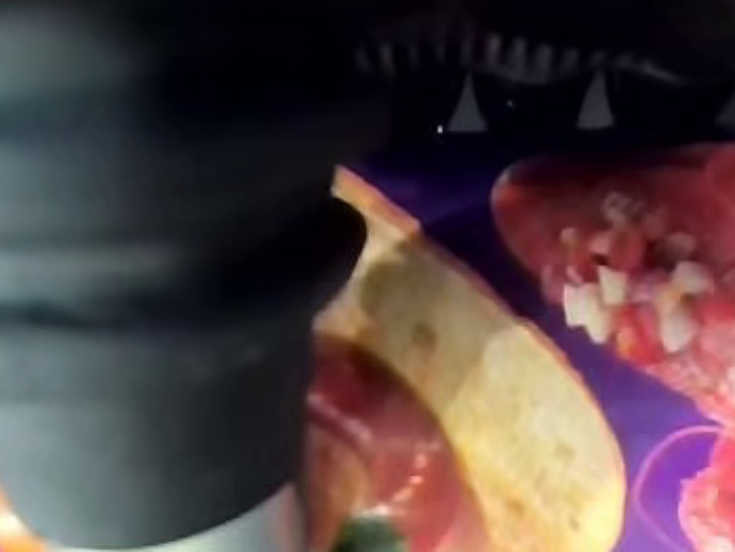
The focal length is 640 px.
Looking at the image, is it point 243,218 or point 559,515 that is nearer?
point 243,218

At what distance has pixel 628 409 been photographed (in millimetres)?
77

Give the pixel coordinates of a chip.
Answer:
[719,346]

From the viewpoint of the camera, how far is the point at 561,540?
0.260ft

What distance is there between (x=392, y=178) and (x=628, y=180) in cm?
3.0

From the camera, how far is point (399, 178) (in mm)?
85

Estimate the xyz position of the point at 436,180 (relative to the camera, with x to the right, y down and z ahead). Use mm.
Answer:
(9, -12, 84)

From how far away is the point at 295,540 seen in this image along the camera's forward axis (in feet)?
0.228

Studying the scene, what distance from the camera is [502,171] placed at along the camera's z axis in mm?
83

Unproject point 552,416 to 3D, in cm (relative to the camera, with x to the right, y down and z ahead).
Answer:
(2.4, 1.8, 7.9)

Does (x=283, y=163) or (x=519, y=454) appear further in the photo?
(x=519, y=454)

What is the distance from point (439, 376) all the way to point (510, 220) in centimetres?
2.2

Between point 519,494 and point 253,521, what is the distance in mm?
36

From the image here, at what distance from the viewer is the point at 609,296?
0.257 feet

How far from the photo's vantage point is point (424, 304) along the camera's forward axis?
0.082 metres

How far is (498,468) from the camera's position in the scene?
0.080m
